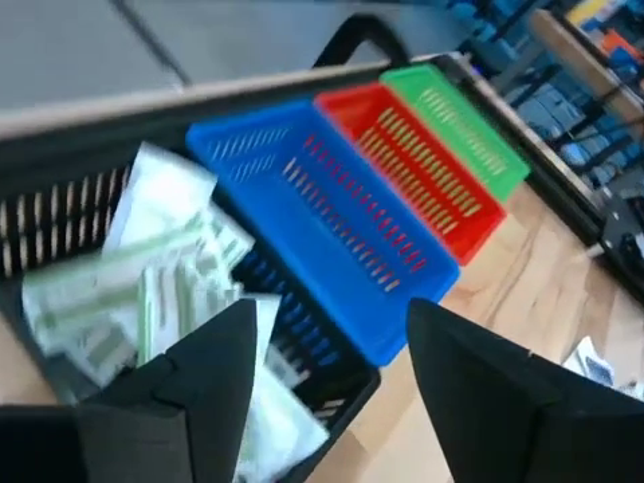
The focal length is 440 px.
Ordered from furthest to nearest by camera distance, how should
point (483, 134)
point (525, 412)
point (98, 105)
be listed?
point (483, 134) → point (98, 105) → point (525, 412)

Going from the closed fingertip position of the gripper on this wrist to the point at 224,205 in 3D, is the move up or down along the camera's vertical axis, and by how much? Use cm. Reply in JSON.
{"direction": "up", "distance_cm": 3.8}

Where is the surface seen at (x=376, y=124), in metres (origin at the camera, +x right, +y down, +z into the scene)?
(0.048, -0.106, 0.396)

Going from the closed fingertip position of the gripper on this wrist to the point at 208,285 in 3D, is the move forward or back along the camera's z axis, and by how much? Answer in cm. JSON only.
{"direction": "forward", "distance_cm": 8.0}

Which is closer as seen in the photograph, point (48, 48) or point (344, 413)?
point (344, 413)

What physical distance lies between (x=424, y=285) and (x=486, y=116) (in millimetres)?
421

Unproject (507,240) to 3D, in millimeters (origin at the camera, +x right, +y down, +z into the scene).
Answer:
(195, -1, 469)

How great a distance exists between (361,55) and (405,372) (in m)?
0.404

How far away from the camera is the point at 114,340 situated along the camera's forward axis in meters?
0.182

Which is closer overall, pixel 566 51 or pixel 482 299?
pixel 482 299

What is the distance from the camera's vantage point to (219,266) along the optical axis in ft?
0.647

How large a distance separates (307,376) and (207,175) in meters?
0.112

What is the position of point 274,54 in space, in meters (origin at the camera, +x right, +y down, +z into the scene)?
(-0.245, -0.952, 2.202)

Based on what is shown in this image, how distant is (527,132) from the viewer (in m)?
0.721

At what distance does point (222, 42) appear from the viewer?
6.589 ft

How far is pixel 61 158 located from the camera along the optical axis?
21.3cm

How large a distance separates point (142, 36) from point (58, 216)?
1.855 meters

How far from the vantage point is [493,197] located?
1.204ft

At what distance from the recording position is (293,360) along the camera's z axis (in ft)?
0.726

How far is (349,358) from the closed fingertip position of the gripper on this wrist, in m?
0.101

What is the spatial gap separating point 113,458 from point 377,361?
172mm

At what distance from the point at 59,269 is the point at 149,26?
6.376ft

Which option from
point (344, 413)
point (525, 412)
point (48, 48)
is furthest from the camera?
point (48, 48)

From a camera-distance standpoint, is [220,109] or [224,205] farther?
[220,109]

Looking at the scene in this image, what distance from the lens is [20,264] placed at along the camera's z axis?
182 millimetres

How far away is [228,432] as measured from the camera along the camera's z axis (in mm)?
78

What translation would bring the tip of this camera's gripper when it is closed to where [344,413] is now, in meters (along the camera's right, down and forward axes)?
(0.006, 0.052, 0.071)
